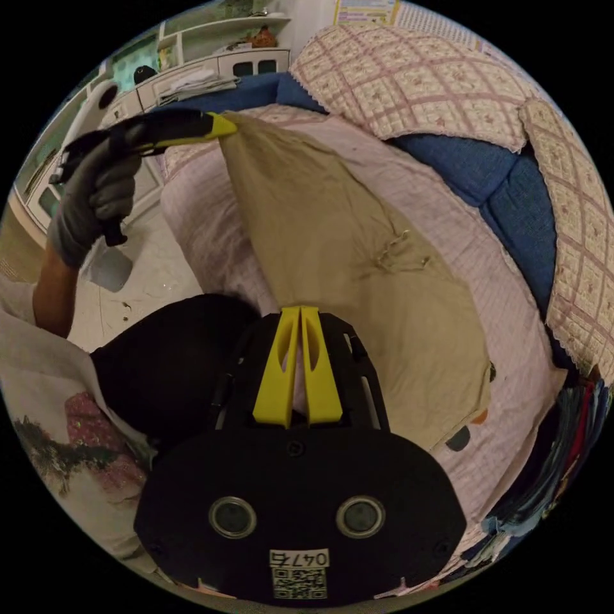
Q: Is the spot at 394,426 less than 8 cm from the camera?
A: nope
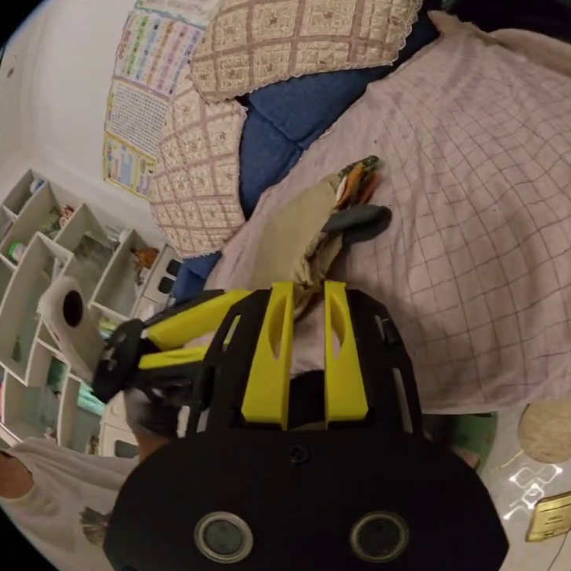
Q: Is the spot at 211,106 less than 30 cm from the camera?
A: nope
